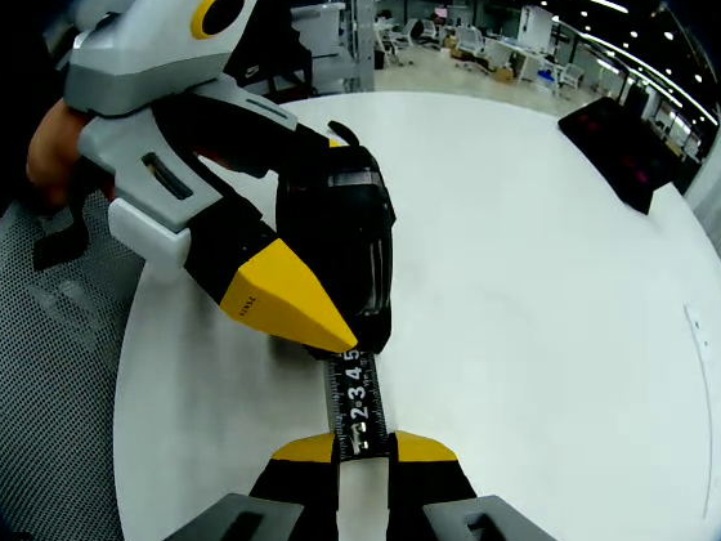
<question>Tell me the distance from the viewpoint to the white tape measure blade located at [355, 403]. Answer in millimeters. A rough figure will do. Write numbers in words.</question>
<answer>One hundred six millimetres.</answer>
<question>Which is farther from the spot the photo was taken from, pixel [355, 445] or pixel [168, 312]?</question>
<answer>Pixel [168, 312].</answer>
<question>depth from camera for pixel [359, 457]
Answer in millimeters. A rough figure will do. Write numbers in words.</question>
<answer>Ninety-two millimetres.</answer>
